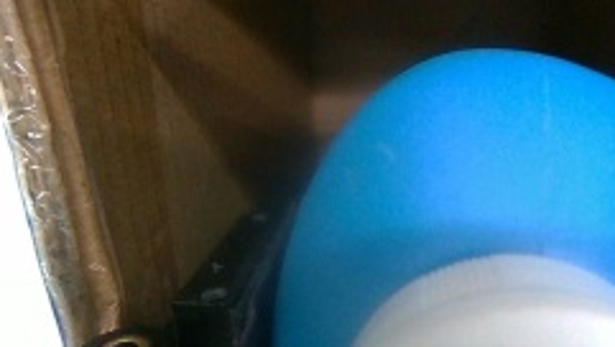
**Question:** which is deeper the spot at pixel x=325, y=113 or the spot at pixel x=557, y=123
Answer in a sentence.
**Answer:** The spot at pixel x=325, y=113 is deeper.

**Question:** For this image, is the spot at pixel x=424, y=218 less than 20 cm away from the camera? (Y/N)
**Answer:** Y

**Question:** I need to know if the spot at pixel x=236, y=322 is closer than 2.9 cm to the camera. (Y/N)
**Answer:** N

